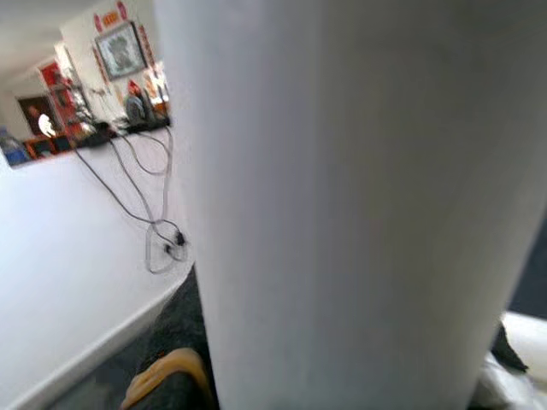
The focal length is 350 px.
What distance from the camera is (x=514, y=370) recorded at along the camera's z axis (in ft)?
0.208

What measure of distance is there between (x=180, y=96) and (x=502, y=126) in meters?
0.041

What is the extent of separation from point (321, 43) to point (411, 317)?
1.57 inches

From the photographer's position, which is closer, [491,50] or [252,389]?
[491,50]

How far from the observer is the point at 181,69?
46mm

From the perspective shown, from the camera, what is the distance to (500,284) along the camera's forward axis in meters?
0.053

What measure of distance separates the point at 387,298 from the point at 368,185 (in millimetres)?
18

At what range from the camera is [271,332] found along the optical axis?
56mm

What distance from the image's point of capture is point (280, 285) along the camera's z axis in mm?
52

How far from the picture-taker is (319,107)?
4.2cm

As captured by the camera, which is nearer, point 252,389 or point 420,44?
point 420,44

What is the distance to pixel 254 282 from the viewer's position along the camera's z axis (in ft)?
0.172

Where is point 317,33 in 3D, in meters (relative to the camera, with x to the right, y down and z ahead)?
(0.005, -0.019, 0.040)

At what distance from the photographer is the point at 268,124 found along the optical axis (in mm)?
44

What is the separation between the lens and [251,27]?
0.132ft

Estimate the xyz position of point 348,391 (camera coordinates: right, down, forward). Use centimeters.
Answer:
(1.3, 3.3, 5.8)

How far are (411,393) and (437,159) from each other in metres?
0.041

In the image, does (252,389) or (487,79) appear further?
(252,389)

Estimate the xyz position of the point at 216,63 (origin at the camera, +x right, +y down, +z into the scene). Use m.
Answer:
(-0.007, -0.017, 0.043)
